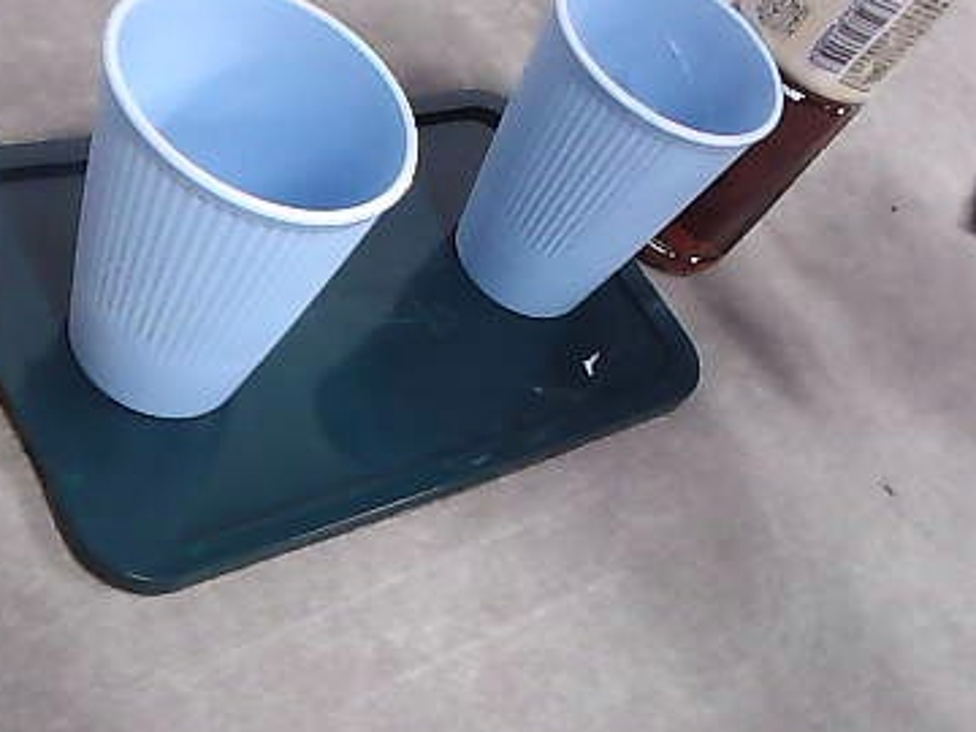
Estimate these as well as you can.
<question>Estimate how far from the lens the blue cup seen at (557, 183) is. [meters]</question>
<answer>approx. 0.416 m</answer>
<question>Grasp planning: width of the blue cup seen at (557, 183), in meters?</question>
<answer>approx. 0.071 m</answer>
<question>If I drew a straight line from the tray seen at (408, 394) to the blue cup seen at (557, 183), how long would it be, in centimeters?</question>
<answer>approx. 8.7 cm</answer>
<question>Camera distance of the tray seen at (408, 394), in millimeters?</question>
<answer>approx. 428 mm</answer>
